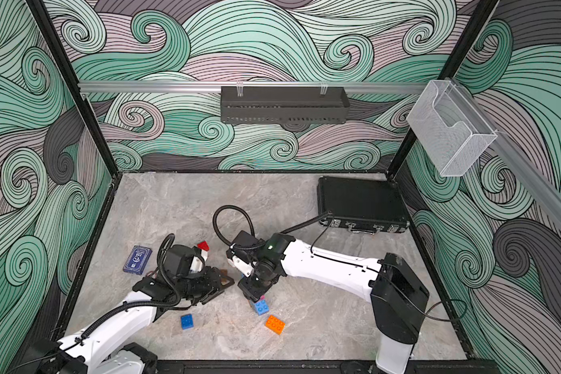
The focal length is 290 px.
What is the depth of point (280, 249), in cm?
60.2
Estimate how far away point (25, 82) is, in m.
0.770
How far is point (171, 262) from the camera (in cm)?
66.0
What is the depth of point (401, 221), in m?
1.002
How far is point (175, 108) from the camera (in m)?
1.066
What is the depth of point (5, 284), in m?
0.712
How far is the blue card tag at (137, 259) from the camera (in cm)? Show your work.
Actual size ≈ 9.4 cm
Edge pixels: (132, 273), (142, 245)
Size in pixels = sqrt((142 - 132)^2 + (273 - 245)^2) = 30 px
Depth = focal length * actual size / size in pixels = 290 * 9.4 / 30 = 90.9 cm
